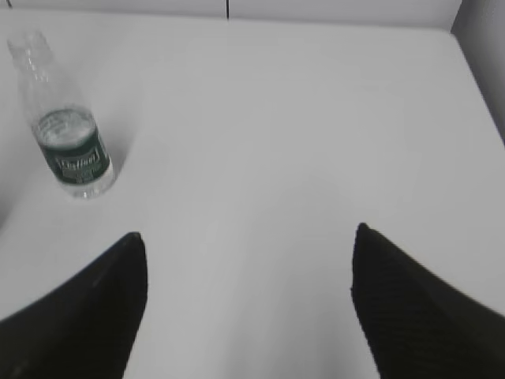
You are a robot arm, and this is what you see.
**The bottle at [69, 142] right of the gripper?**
no

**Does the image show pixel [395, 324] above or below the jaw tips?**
below

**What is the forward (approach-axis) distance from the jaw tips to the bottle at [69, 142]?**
roughly 26.5 cm

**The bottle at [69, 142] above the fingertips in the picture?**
yes

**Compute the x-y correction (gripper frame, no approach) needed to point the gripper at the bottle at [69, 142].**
17.2 cm to the left and 5.5 cm down

